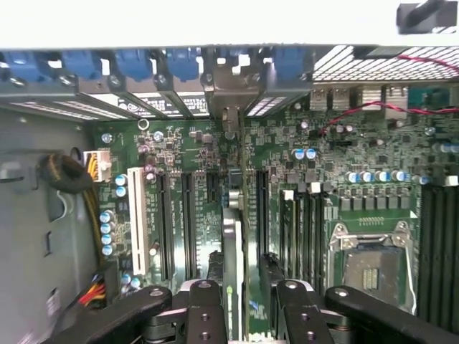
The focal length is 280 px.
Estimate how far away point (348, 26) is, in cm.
8.2
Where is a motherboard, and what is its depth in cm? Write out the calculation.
Position in the image: (328, 200)
Edges: (102, 238), (421, 204)
Size in pixels = sqrt((421 - 102)^2 + (238 - 204)^2) = 321 px
Actual size: about 27.2 cm
Depth = focal length * actual size / size in pixels = 280 * 27.2 / 321 = 23.7 cm
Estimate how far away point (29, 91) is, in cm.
12.0
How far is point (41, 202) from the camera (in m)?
0.171
